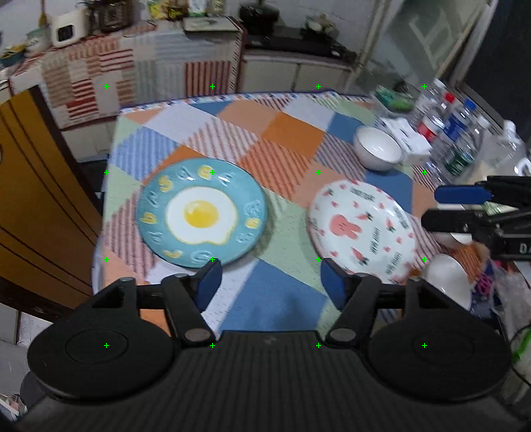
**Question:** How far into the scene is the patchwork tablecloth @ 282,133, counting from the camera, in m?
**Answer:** 0.532 metres

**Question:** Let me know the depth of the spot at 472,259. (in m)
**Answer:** 0.416 metres

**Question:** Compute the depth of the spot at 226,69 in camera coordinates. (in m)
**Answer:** 1.146 metres

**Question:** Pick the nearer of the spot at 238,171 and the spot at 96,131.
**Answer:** The spot at 238,171

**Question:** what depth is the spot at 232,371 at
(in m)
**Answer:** 0.046 metres

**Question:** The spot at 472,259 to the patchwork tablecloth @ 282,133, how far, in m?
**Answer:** 0.540 metres

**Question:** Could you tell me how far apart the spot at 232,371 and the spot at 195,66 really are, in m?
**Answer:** 1.315 metres

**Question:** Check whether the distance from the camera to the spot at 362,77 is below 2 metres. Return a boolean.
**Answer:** True

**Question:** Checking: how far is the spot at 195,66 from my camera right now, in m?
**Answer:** 1.072 metres

